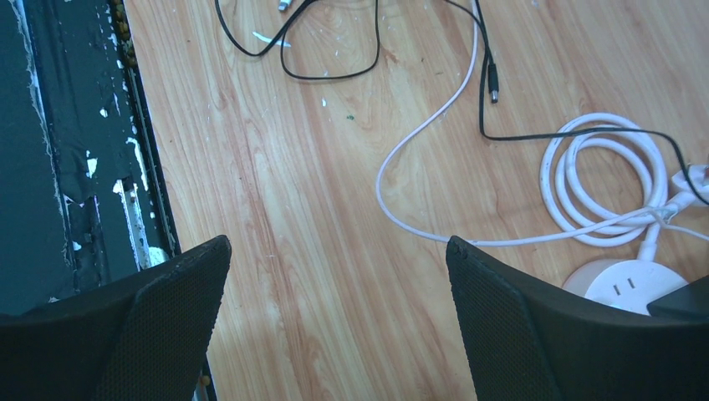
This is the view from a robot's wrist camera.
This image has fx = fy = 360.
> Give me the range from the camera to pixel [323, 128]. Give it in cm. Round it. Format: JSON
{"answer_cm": 29}
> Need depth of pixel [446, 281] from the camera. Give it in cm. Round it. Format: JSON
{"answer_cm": 28}
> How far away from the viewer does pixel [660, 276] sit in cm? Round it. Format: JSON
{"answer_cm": 26}
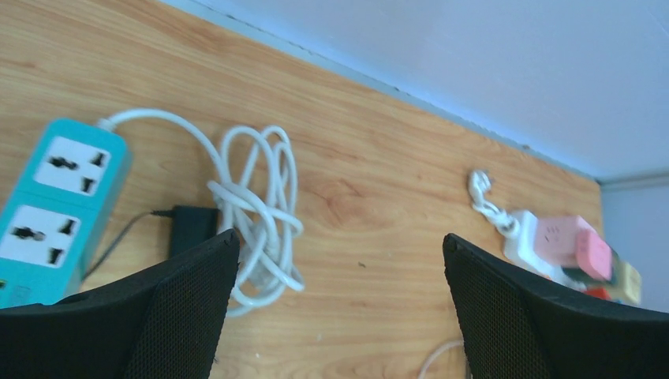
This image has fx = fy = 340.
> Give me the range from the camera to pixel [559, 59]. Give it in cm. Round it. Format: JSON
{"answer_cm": 38}
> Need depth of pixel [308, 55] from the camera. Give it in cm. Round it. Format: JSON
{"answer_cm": 38}
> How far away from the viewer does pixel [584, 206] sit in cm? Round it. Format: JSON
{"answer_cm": 70}
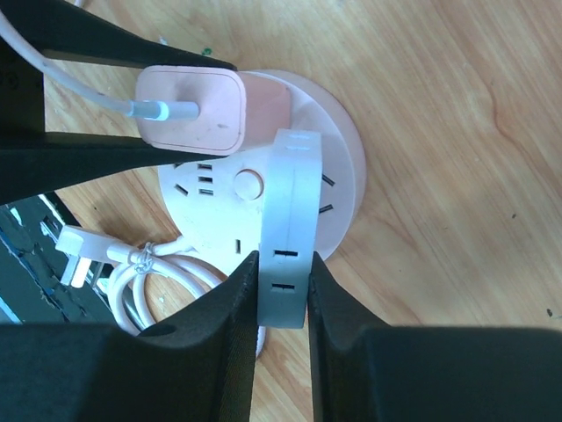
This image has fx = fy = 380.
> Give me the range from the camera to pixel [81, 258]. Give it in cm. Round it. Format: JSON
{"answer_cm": 23}
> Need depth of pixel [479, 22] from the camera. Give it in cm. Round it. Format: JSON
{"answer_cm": 15}
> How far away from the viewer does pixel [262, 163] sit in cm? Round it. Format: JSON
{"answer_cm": 17}
